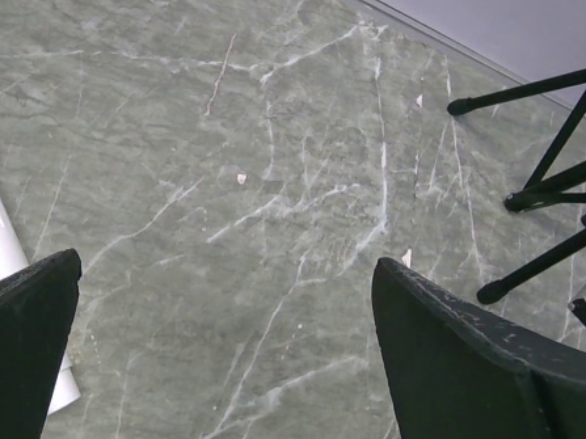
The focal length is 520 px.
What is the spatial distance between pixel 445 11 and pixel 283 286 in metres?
0.42

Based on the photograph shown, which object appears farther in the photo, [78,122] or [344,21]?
[344,21]

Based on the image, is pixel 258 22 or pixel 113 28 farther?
pixel 258 22

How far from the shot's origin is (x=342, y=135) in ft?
1.70

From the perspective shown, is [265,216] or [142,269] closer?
[142,269]

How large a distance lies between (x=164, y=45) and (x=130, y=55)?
0.120 feet

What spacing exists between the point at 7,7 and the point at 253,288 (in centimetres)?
31.5

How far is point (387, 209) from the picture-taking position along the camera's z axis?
511 millimetres

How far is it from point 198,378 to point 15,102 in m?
0.26

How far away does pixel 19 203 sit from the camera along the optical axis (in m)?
0.36

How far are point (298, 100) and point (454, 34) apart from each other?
26.9 centimetres

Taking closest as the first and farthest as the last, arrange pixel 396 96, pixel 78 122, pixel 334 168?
pixel 78 122, pixel 334 168, pixel 396 96

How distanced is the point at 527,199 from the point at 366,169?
0.600 feet

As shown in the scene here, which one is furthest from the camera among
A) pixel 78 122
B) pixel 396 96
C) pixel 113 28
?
pixel 396 96

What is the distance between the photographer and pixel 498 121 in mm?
638

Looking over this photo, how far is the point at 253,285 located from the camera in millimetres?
419

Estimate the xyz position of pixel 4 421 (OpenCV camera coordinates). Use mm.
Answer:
(-59, 41, 100)

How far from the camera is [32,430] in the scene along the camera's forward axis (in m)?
0.11

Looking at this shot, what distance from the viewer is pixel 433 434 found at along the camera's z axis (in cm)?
10.5

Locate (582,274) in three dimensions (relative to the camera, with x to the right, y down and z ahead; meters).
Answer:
(0.322, 0.061, 0.603)

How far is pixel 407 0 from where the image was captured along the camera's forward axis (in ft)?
2.06

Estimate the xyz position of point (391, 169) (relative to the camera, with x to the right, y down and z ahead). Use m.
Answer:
(0.099, -0.051, 0.532)

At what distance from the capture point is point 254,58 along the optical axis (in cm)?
50.4
